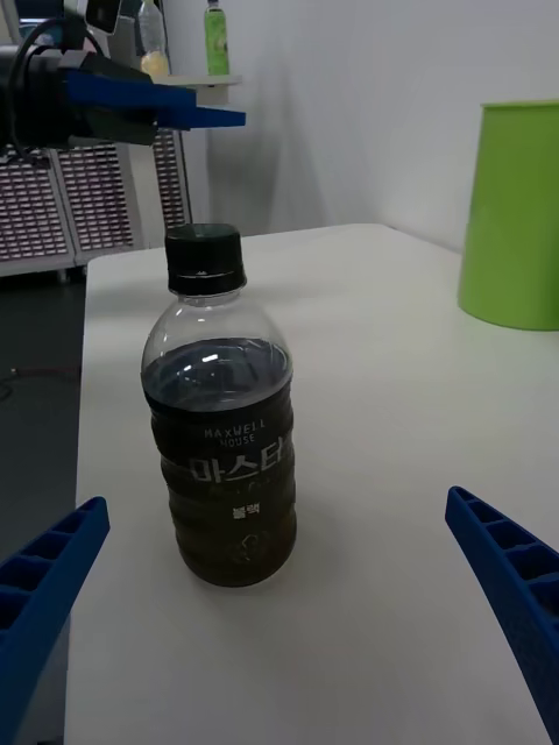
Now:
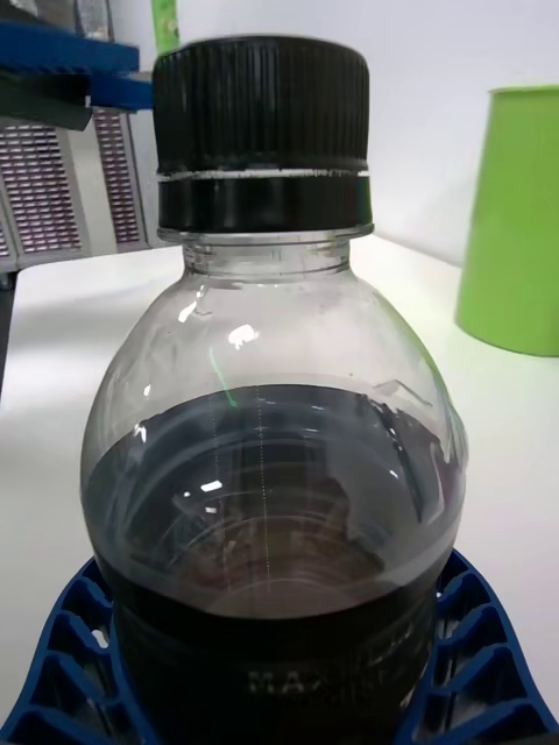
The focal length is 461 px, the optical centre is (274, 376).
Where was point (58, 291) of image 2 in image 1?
[122, 277]
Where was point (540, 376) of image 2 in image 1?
[521, 346]
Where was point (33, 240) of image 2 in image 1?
[89, 238]
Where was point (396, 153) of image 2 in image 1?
[420, 156]
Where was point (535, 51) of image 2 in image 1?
[537, 66]
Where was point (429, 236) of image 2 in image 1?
[448, 232]
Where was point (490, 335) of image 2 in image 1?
[484, 314]
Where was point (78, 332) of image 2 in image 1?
[140, 308]
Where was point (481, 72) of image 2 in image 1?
[492, 84]
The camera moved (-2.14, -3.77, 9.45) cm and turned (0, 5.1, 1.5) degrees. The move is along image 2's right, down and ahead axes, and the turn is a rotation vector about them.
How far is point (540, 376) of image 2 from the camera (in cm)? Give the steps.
Match in image 1: (521, 346)
Lens distortion: small
Without the rotation = (521, 346) rotated by (0, -5.1, -1.5) degrees = (470, 342)
Shift in x = 470 - 540 = -70 px
Pixels from centre = 470 - 274 = 196 px
Depth = (focal length * move right - pixels from centre * move ahead) / shift = (461 * (-2.14) - 196 * 9.45) / (-70) = (-986.54 - 1852.2) / (-70) = -2838.74 / (-70) = 40.6 cm
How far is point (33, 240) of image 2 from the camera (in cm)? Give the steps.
Match in image 1: (89, 238)
Lens distortion: small
Without the rotation = (89, 238) rotated by (0, -5.1, -1.5) degrees = (36, 238)
Shift in x = 36 - 33 = 3 px, too small to triangulate
Estimated depth ≈ 289.9 cm
